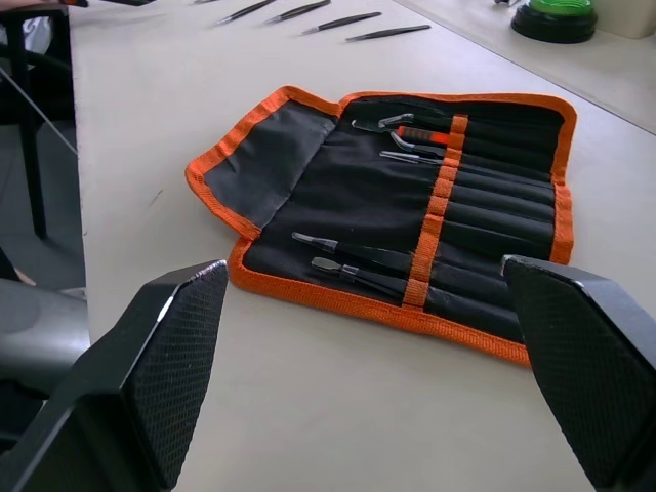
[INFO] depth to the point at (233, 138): 254 millimetres.
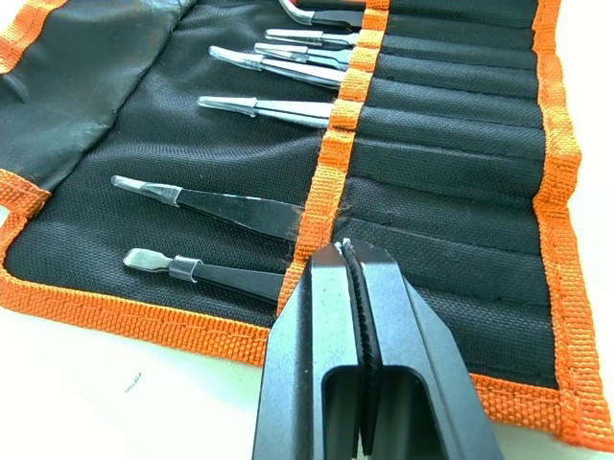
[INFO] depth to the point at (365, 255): 79 millimetres.
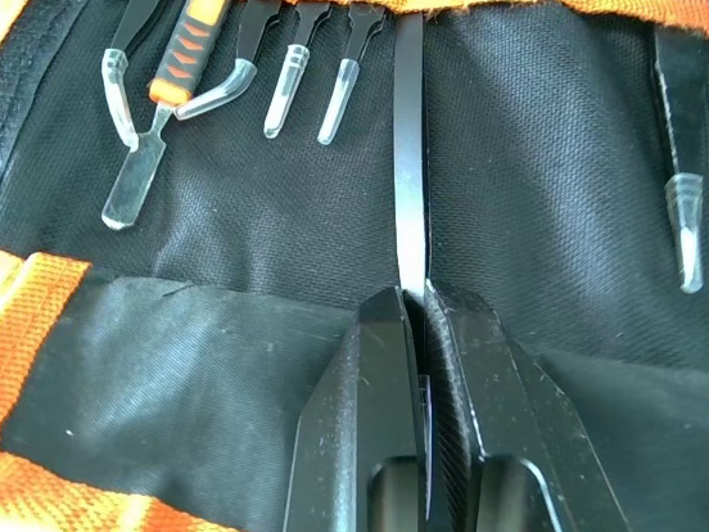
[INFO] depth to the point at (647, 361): 94 millimetres.
